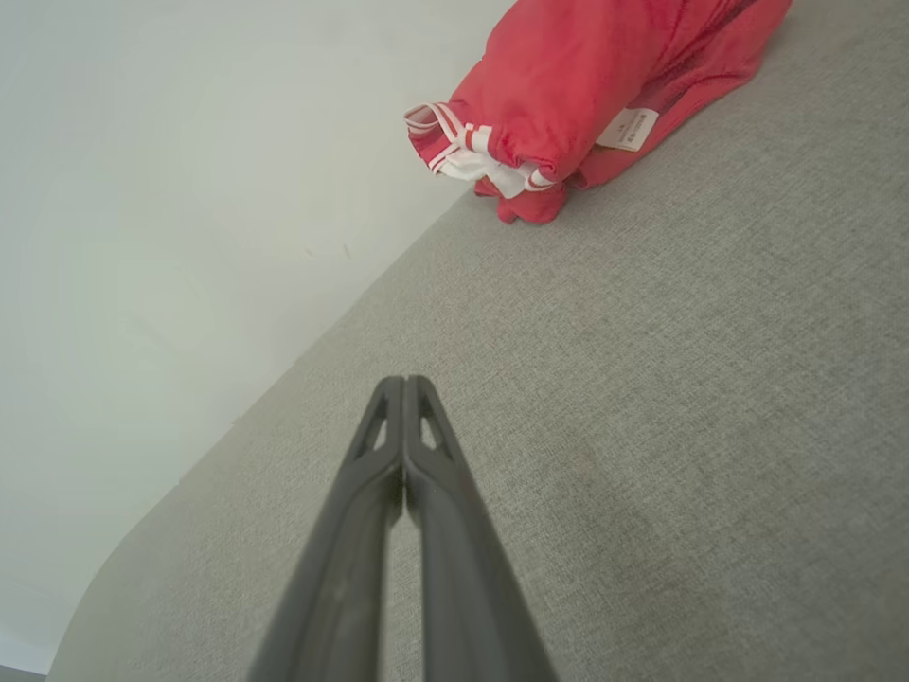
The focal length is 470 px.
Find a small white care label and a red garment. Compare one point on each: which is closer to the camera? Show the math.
Small white care label: pixel (630, 129), depth ≈ 22.8 cm
Red garment: pixel (587, 58), depth ≈ 19.9 cm
Depths: 19.9 < 22.8
Closer: red garment
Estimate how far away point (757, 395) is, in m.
0.138
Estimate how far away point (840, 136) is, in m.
0.162
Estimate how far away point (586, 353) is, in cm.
18.8
